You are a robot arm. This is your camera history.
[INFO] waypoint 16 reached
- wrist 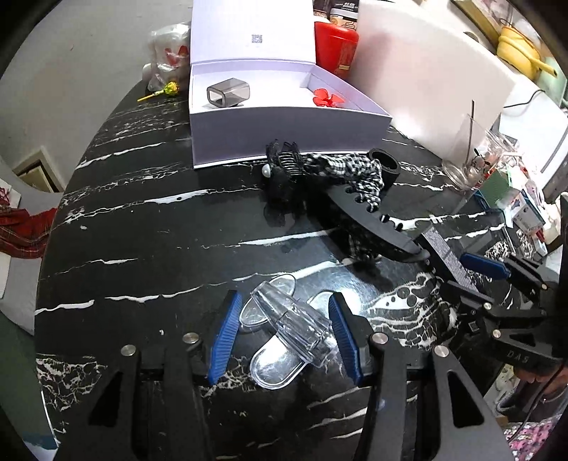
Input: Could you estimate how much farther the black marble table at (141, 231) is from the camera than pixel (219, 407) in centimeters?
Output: 5.2
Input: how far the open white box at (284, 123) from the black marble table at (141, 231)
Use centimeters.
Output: 15.5
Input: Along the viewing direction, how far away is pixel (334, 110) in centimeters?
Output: 18.2
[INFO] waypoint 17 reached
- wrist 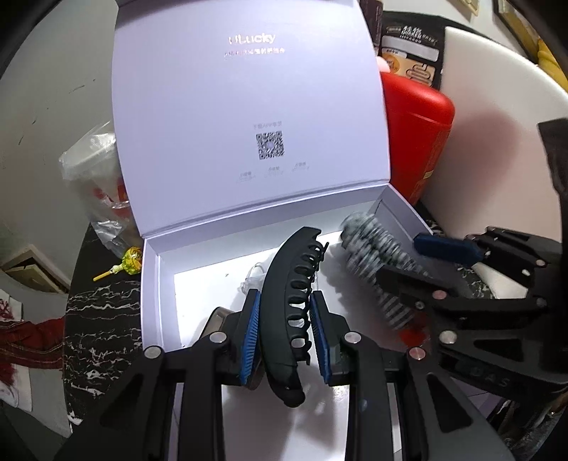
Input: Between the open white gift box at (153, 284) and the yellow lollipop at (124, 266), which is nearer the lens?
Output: open white gift box
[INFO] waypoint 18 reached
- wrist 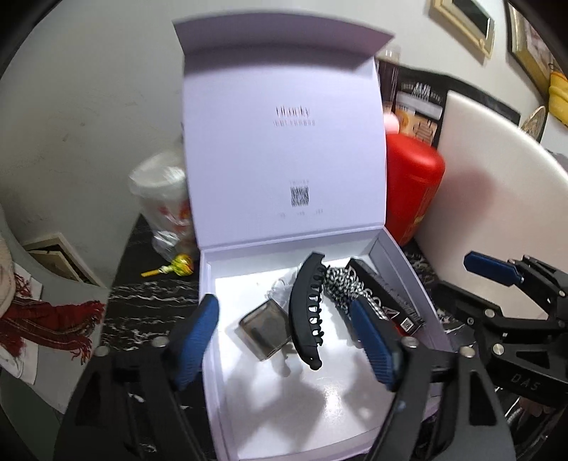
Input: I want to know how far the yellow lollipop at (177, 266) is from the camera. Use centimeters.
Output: 25.3
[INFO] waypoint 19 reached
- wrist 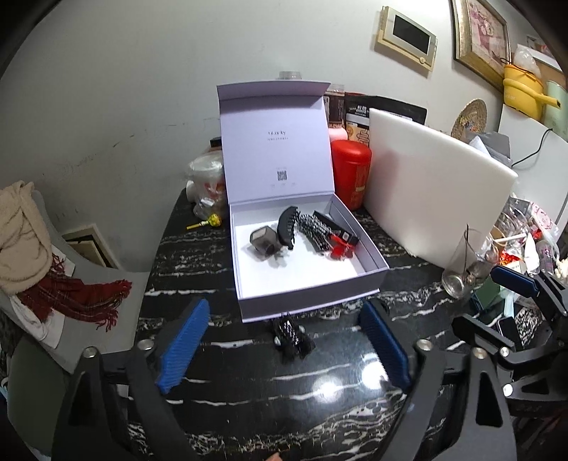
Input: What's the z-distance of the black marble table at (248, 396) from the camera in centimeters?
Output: 21.4
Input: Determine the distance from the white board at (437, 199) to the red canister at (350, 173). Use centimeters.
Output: 19.1
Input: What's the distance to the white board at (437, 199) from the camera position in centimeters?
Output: 31.4
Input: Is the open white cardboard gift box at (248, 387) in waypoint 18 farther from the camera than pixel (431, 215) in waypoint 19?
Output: No
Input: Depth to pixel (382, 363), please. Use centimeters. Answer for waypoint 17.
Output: 6.1
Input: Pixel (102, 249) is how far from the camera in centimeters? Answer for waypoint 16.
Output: 13.2
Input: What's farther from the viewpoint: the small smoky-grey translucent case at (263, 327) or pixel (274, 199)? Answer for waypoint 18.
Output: pixel (274, 199)
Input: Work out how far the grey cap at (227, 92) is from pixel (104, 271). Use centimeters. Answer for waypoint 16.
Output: 24.5
